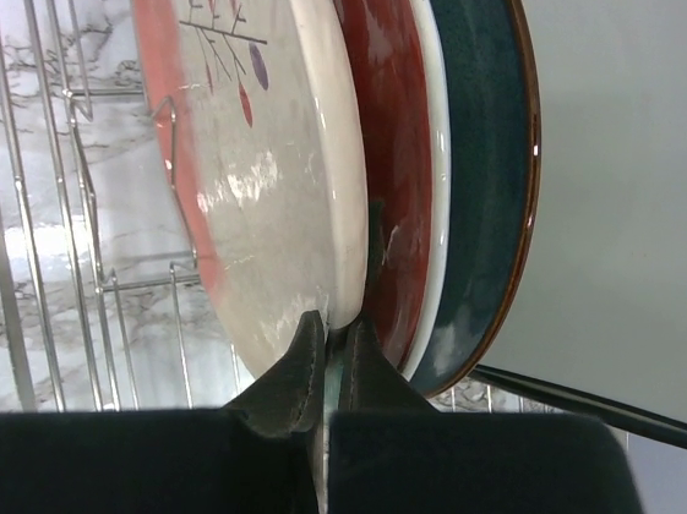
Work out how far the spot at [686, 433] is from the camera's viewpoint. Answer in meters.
0.159m

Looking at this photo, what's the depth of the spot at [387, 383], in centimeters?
9.0cm

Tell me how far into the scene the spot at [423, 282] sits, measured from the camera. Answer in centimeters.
12.5cm

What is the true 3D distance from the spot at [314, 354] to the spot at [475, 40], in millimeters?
93mm

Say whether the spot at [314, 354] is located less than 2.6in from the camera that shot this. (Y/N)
N

